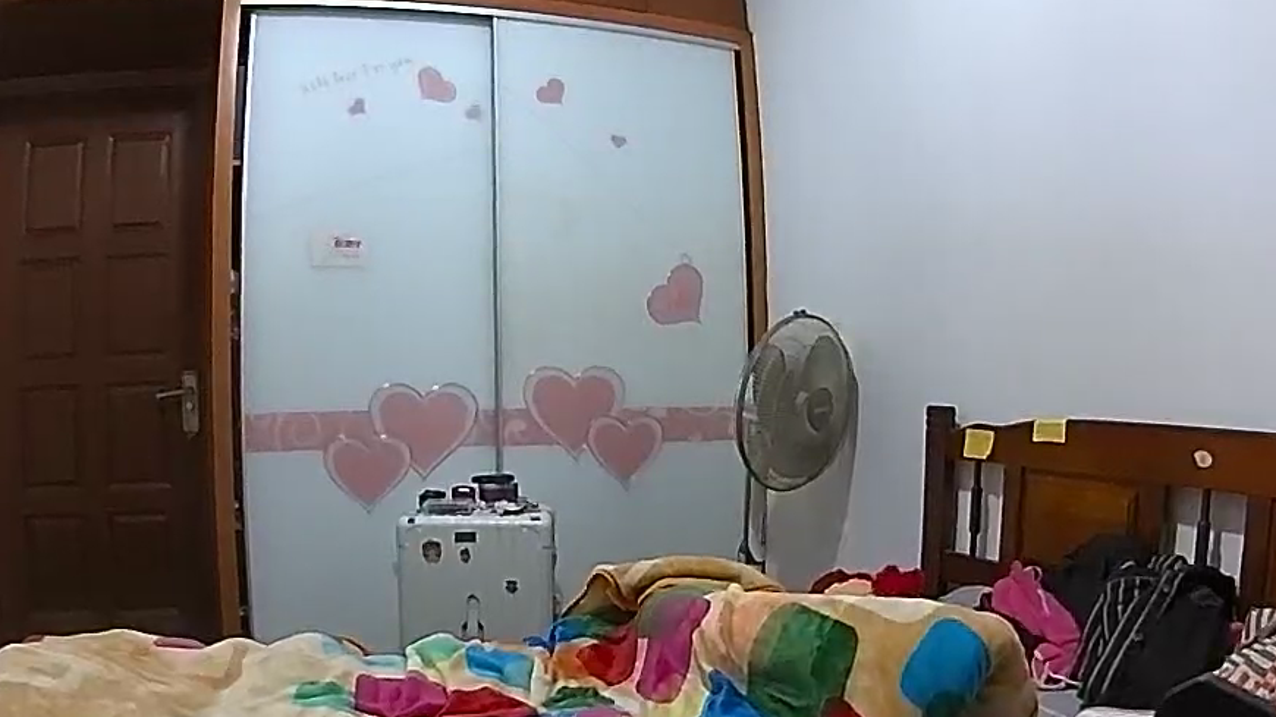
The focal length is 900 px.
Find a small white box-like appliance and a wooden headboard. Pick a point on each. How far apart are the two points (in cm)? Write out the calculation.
Small white box-like appliance: pixel (474, 553), depth ≈ 202.9 cm
Wooden headboard: pixel (1127, 474), depth ≈ 131.6 cm
Difference across the image ≈ 117.6 cm
Depth difference = 202.9 - 131.6 = 71.3 cm
Straight-line distance = sqrt(difference across the image^2 + depth difference^2) = sqrt(117.6^2 + 71.3^2) = 137.5 cm
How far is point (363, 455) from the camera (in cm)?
233.8
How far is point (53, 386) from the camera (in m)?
2.644
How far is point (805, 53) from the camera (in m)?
2.222
